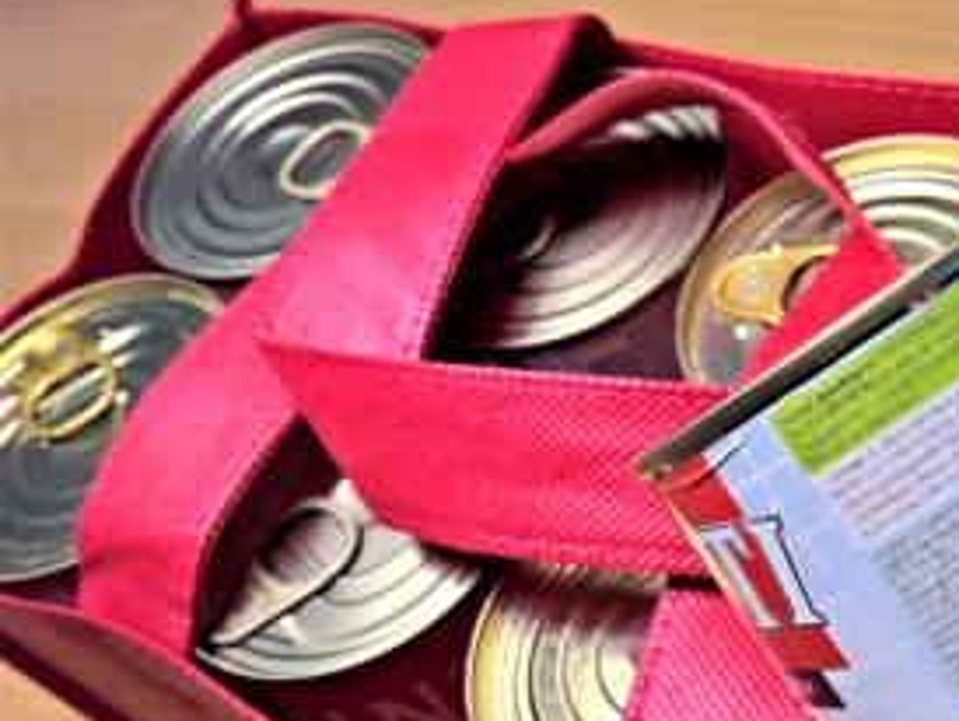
Question: Tell me the distance between the camera and the pull tab ring at (288, 589). Give it in centimetres. A rough figure will do.
Answer: 61 cm

Question: Which object, the can rim at (852, 330) or the gold can lid at (810, 232), has more distance to the camera?
Answer: The gold can lid

